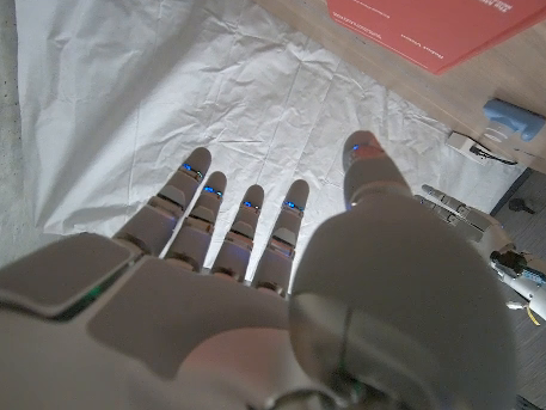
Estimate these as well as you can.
far object the spot at pixel <477, 135> vs the spot at pixel <127, 47>	spot at pixel <477, 135>
the spot at pixel <273, 175> distance to camera (m)	0.93
real distance the spot at pixel <127, 47> to the spot at pixel <67, 105> (m)	0.24
range the spot at pixel <317, 38> to the spot at pixel <545, 372> (m)	2.19
the spot at pixel <399, 166> range from camera (m)	1.01
depth at the spot at pixel <67, 105> (m)	0.74
real distance the spot at pixel <477, 135> to the spot at pixel <399, 166> (m)	0.23
